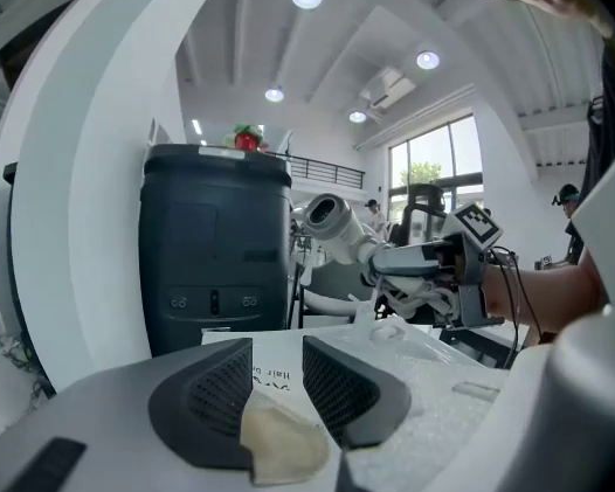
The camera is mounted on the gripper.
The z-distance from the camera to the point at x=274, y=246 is fifty-nine centimetres.
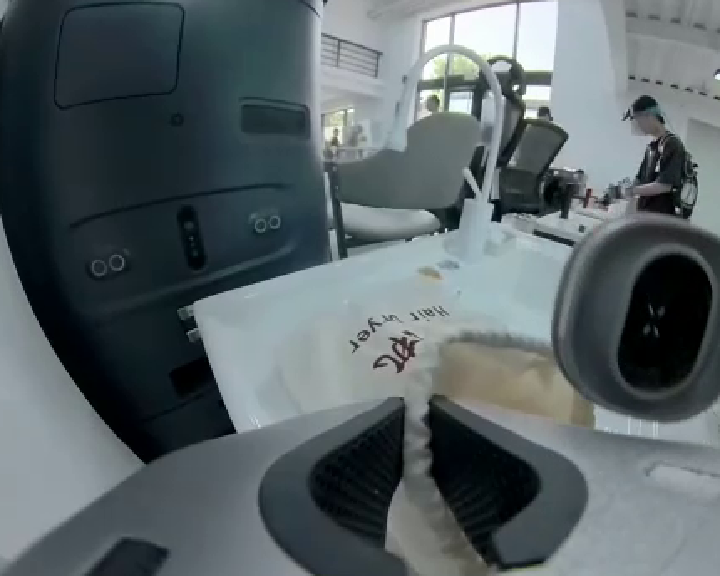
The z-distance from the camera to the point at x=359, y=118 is five hundred sixty-three centimetres.
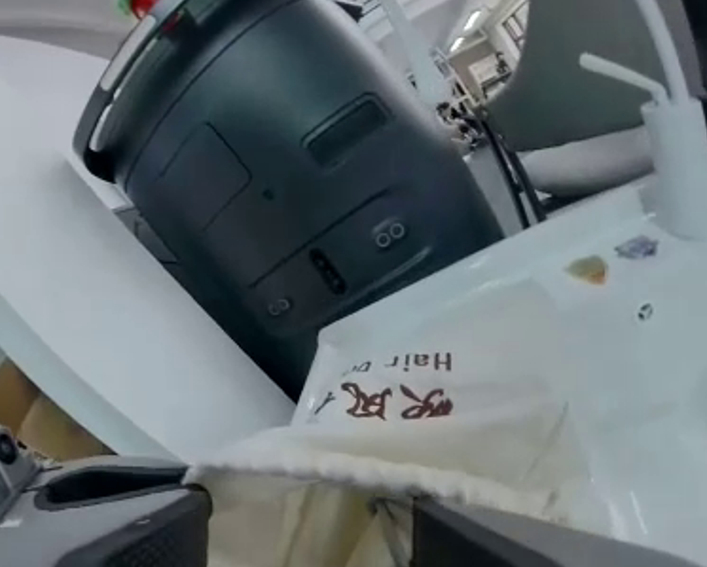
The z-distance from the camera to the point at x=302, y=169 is forty-three centimetres.
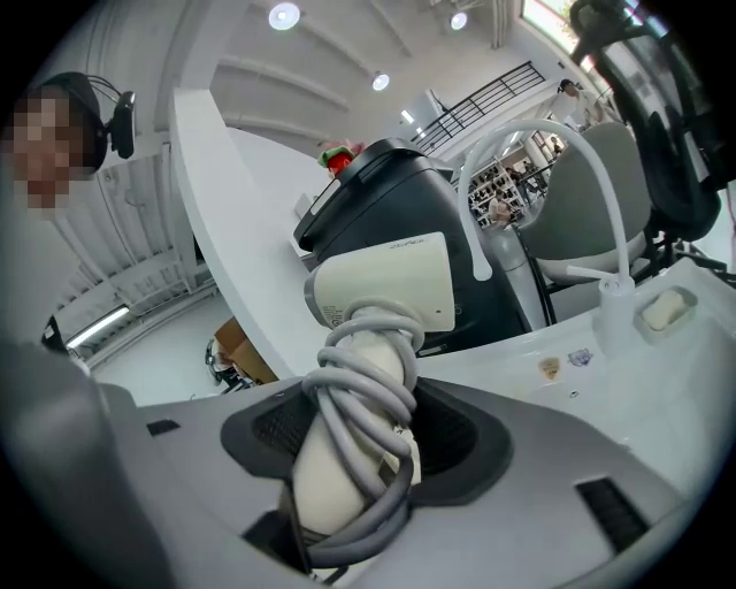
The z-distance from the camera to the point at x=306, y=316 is fifty-one centimetres.
